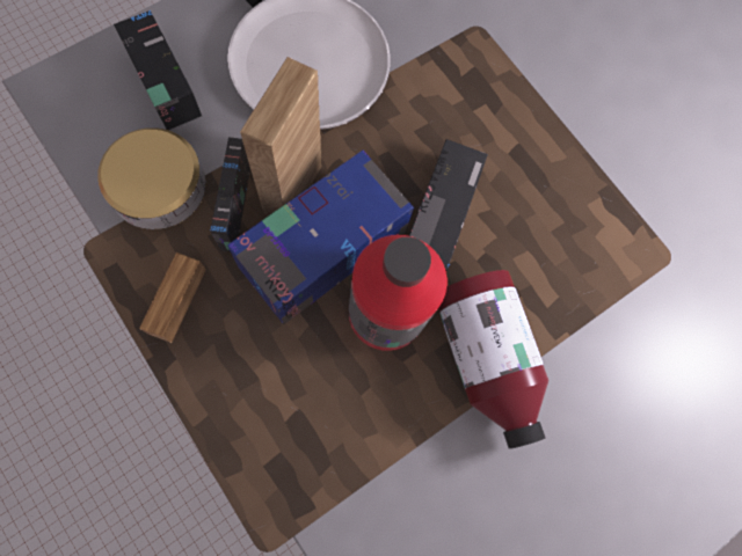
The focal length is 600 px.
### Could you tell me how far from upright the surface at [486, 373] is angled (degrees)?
52 degrees

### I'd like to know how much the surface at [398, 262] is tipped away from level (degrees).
0 degrees

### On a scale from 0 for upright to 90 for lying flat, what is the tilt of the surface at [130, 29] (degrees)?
90 degrees

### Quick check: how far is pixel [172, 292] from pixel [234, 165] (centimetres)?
12 cm

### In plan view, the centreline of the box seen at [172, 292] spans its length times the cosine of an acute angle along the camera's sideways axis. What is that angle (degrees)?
70 degrees

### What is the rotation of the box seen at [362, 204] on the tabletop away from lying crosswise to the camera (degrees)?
39 degrees

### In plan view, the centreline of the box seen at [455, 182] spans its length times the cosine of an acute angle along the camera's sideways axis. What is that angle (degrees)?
69 degrees

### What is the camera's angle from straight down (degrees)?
17 degrees

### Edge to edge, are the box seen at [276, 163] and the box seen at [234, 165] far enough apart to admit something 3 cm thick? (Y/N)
N

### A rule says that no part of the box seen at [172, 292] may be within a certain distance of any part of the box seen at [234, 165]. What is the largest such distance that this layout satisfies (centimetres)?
2 cm

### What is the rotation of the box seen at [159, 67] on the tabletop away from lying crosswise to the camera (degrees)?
62 degrees

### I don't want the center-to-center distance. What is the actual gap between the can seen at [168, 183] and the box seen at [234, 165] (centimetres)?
2 cm

